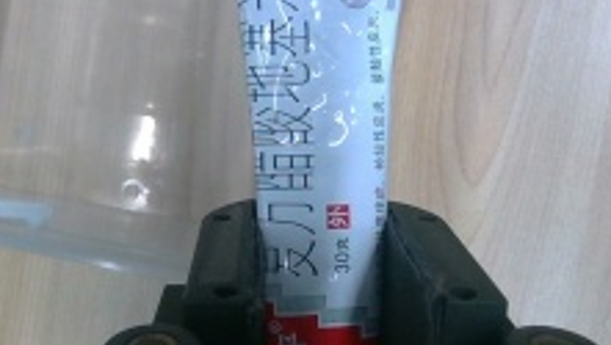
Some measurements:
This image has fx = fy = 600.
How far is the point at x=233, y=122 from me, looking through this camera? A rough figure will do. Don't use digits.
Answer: ten inches
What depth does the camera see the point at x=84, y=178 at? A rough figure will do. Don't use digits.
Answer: eleven inches
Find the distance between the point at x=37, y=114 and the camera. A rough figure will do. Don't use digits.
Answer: eleven inches
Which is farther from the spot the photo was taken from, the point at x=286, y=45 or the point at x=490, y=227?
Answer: the point at x=490, y=227
